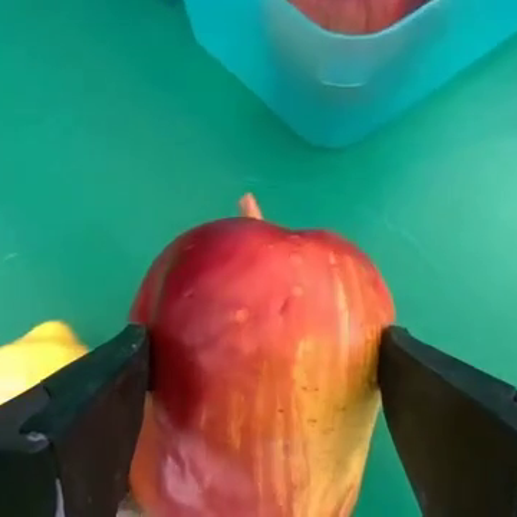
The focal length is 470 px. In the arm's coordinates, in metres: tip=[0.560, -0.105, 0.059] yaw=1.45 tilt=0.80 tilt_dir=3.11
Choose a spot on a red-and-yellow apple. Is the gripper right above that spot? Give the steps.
Red-and-yellow apple: pixel (264, 361)
Where the gripper would land: (268, 344)
Error right in the picture ≈ -0.001 m
Error up in the picture ≈ -0.006 m
Picture right, in the arm's axes = (cos(yaw), sin(yaw)) = (cos(1.45), sin(1.45)) = (0.121, 0.993)
Picture up, in the arm's axes = (-sin(yaw), cos(yaw)) = (-0.993, 0.121)
Move = error right × picture right + error up × picture up = -0.001 × (0.121, 0.993) + (-0.006) × (-0.993, 0.121) = (0.006, -0.002) m
Target = tip + move = (0.560, -0.105) + (0.006, -0.002) = (0.566, -0.107) m
Distance to move = √(0.006² + (-0.002)²) = 0.006 m
Lined up (within 0.02 m)? 0.006 < 0.02, so yes
